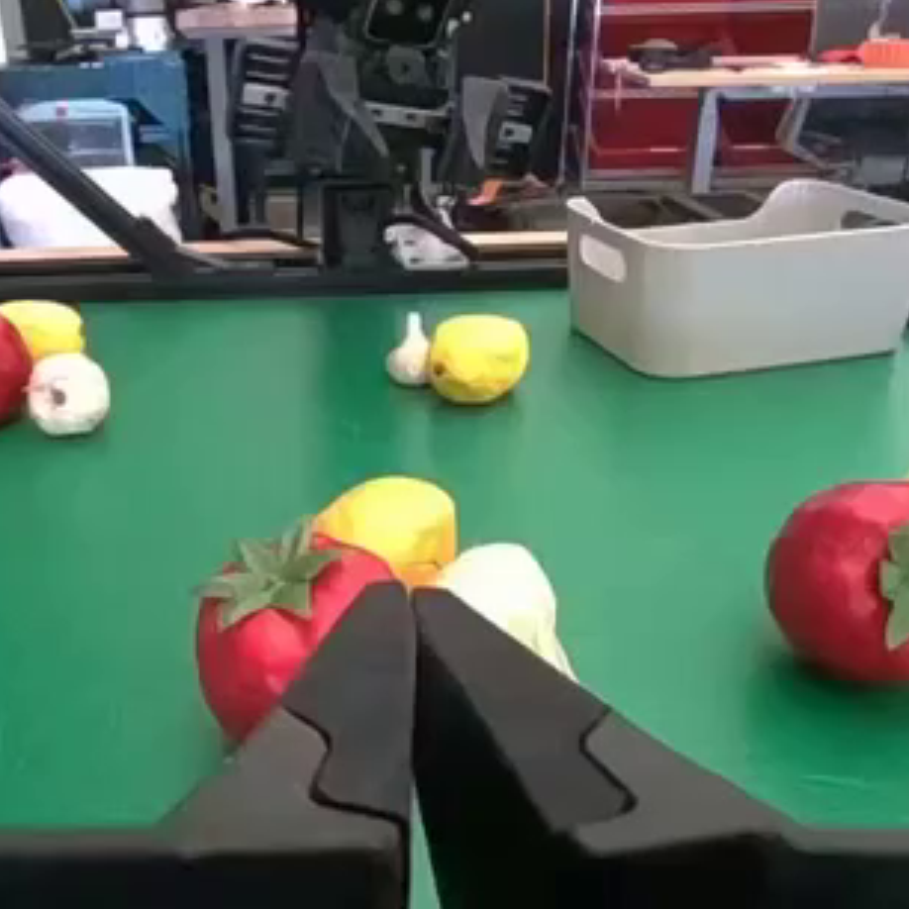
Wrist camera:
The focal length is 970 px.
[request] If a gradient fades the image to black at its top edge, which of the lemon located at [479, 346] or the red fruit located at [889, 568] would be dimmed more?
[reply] the lemon
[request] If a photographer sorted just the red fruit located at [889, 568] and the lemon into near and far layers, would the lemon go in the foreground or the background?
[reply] the background
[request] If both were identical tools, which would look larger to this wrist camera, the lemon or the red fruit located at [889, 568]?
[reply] the red fruit
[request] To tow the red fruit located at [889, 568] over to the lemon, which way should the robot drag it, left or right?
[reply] left
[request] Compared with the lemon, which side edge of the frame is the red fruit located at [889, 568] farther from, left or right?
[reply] left
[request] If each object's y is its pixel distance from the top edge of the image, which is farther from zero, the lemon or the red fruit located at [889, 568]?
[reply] the red fruit
